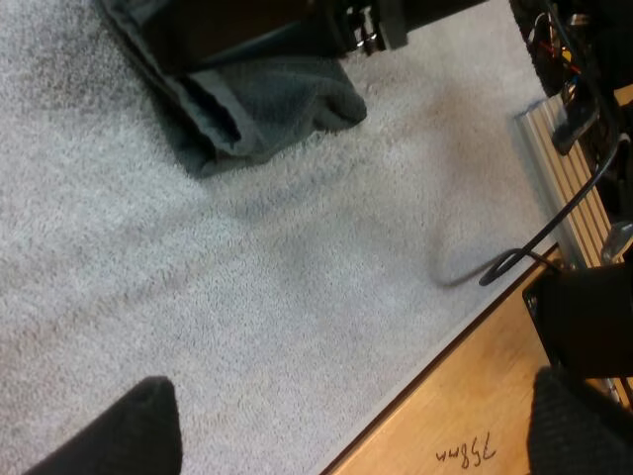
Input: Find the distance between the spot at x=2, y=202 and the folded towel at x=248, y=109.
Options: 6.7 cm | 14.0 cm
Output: 14.0 cm
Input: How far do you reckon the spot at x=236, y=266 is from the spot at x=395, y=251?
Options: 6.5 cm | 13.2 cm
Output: 13.2 cm
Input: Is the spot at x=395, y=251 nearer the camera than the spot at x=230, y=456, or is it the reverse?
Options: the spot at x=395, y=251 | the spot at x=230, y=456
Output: the spot at x=230, y=456
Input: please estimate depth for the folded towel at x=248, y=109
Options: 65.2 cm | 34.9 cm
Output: 34.9 cm
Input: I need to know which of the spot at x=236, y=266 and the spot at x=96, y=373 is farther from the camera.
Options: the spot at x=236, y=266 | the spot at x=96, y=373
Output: the spot at x=236, y=266
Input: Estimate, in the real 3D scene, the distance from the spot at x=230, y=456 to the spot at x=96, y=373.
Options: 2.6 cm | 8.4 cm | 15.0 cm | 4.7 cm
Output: 8.4 cm
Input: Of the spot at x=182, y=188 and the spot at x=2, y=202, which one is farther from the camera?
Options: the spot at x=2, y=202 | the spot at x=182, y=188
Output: the spot at x=182, y=188
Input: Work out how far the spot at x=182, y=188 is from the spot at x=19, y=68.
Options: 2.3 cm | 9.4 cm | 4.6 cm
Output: 9.4 cm
